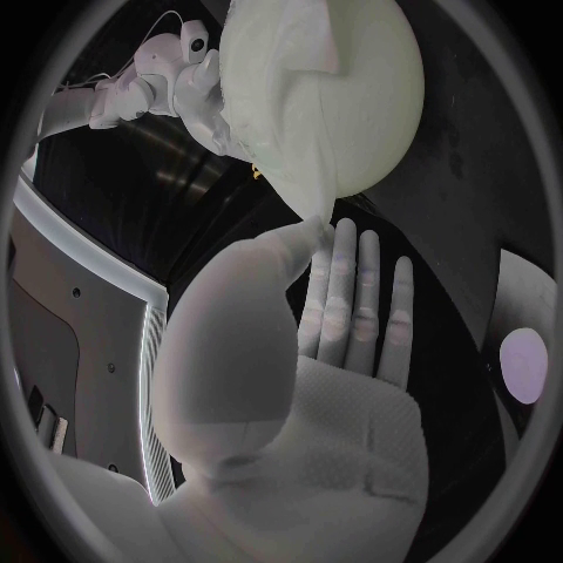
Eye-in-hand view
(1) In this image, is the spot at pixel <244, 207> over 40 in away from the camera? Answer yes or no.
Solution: No
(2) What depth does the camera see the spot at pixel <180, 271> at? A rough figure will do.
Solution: I'd say 43 in.
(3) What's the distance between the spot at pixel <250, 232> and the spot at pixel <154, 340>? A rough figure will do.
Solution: It comes to 40 in.
